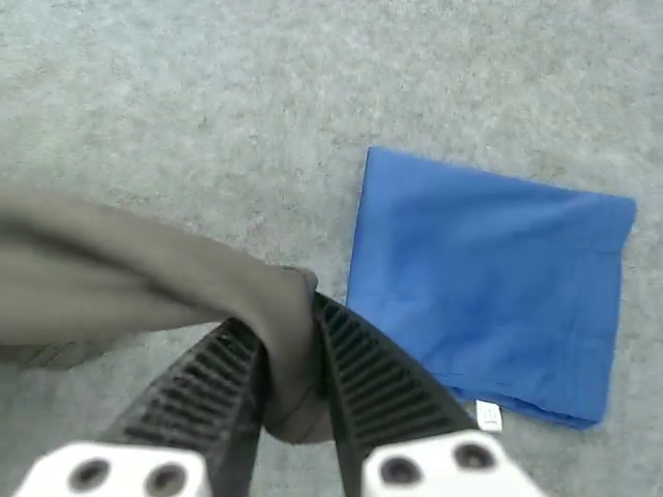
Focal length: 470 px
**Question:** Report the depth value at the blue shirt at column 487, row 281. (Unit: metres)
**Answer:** 0.287 metres

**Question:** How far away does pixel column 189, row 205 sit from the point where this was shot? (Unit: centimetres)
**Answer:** 28.7 centimetres

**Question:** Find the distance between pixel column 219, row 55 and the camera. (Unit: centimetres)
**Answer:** 30.6 centimetres

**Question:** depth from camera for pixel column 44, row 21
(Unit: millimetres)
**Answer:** 292 millimetres

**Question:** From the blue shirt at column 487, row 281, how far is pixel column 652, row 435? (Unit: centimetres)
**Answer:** 15.7 centimetres

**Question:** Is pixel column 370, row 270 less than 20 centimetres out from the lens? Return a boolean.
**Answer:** False

